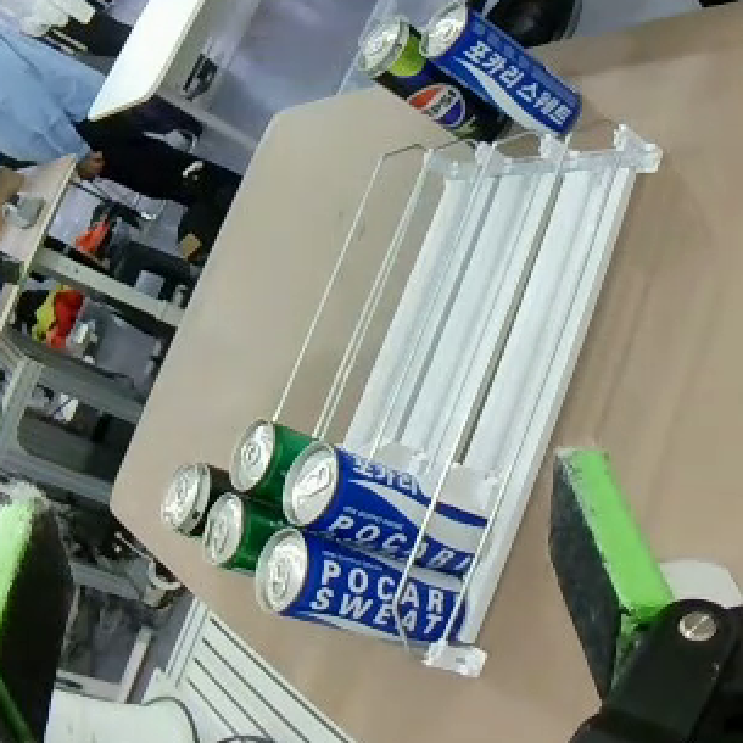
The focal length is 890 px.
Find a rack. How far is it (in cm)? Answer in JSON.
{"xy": [473, 305], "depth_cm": 68.5}
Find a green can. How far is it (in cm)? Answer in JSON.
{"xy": [239, 524], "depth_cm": 55.5}
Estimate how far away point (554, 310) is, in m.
0.61
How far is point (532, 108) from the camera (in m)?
0.67
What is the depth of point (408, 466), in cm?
65.5
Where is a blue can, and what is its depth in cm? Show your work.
Location: (468, 47)
Opposite edges: (432, 22), (575, 123)
Size in pixels = sqrt((575 - 432)^2 + (123 - 22)^2) = 175 px
Real size ≈ 13.7 cm
Depth = focal length * real size / size in pixels = 890 * 13.7 / 175 = 69.7 cm
